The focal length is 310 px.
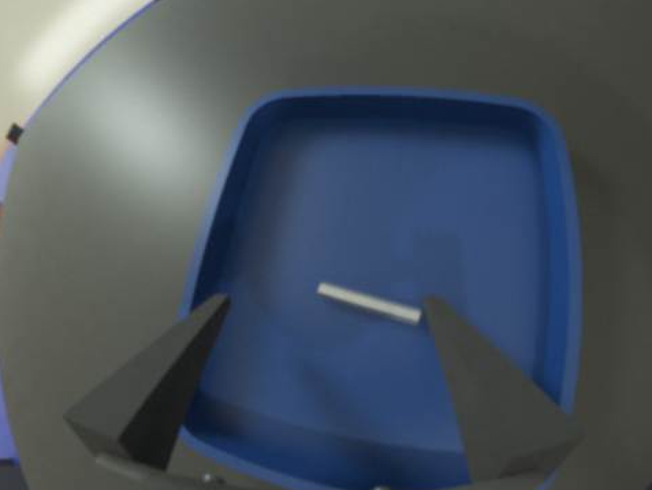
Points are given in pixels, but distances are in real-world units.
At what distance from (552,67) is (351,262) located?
0.737ft

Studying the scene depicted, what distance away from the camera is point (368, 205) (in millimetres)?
171

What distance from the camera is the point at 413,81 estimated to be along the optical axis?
0.642 ft

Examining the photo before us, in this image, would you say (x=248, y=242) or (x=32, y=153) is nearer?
(x=248, y=242)

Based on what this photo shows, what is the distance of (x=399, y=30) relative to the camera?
218 mm

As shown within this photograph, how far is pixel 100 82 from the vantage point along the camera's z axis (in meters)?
0.349

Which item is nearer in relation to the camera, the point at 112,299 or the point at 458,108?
the point at 458,108

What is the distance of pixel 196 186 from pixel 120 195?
0.093 metres

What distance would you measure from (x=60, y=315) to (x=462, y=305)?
335 millimetres

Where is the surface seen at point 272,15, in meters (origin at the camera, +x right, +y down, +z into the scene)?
(-0.063, -0.248, 0.272)

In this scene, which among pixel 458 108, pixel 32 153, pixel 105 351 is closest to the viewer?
pixel 458 108

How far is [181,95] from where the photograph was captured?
0.260m

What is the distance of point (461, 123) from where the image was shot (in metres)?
0.173

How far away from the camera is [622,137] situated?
14.2 centimetres

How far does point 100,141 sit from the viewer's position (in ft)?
0.924

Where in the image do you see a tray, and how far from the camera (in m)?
[392, 237], 0.162 m

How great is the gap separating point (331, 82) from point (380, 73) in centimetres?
3.8

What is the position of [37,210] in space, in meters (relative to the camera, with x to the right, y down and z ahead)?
(-0.391, -0.043, 0.291)
